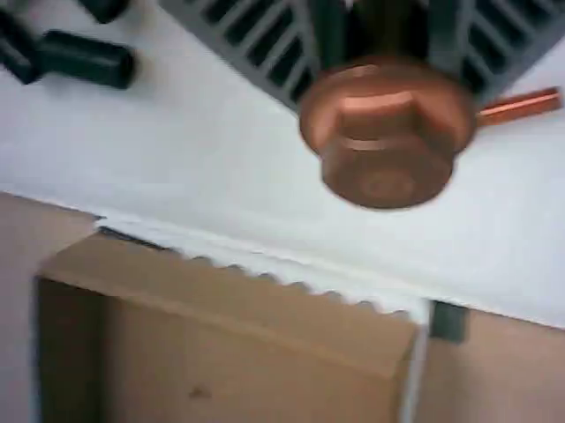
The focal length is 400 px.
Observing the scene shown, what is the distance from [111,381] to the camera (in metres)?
0.28

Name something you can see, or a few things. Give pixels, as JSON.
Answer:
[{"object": "bolt", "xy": [387, 142]}]
